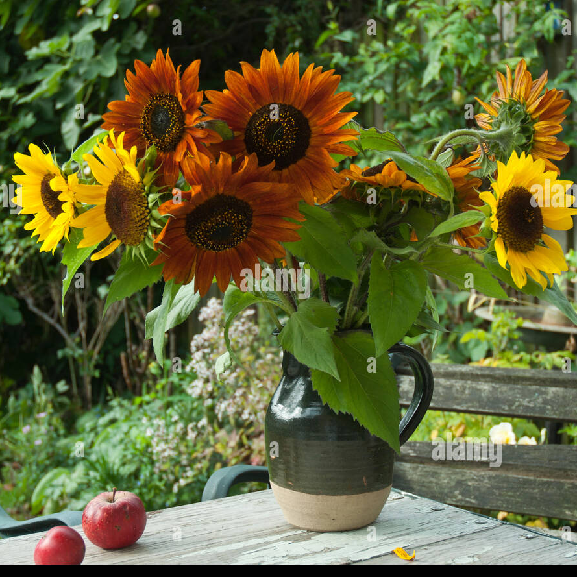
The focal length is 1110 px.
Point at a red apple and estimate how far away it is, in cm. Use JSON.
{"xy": [114, 519], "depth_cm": 150.0}
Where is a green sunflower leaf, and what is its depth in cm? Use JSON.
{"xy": [362, 386], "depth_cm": 142.0}
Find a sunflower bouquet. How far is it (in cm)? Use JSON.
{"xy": [306, 210], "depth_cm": 137.1}
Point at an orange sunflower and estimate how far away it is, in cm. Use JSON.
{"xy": [287, 121], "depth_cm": 133.8}
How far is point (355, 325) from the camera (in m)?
1.50
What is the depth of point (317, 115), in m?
1.34
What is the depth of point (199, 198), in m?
1.28
